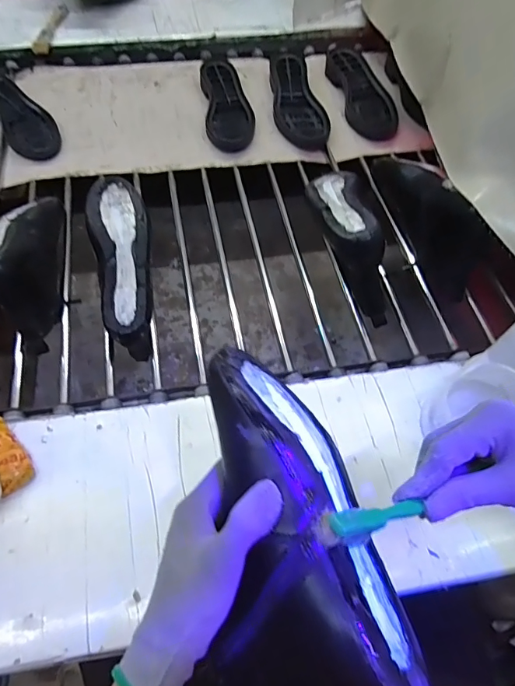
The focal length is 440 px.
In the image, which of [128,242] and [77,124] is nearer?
[128,242]

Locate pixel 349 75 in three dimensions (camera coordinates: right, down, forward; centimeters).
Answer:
(18.9, -55.1, 89.5)

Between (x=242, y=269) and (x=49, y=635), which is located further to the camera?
(x=242, y=269)

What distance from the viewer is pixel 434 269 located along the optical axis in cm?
66.6

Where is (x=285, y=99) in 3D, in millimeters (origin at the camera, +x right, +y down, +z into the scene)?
(54, -480, 857)

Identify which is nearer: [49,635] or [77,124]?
[49,635]

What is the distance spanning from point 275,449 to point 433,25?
758 mm

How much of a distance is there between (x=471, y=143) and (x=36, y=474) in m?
0.675

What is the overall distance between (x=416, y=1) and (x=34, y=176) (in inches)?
27.91

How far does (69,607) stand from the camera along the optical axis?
0.406 metres

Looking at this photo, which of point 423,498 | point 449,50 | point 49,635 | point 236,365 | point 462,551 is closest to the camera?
point 423,498

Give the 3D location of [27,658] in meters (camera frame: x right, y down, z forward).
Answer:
(-0.205, 0.281, 0.387)

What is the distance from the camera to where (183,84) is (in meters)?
0.895

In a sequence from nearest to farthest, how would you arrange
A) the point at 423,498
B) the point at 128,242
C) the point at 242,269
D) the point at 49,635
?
the point at 423,498
the point at 49,635
the point at 128,242
the point at 242,269

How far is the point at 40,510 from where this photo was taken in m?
0.447

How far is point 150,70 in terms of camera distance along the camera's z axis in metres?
0.924

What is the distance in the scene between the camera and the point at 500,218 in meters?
0.569

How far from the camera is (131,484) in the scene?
0.466 m

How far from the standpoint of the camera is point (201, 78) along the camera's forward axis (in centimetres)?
89.1

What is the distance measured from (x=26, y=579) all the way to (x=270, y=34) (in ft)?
3.591

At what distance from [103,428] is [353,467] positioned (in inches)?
11.20

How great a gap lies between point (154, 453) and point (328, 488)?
0.838ft

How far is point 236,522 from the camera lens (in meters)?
0.259
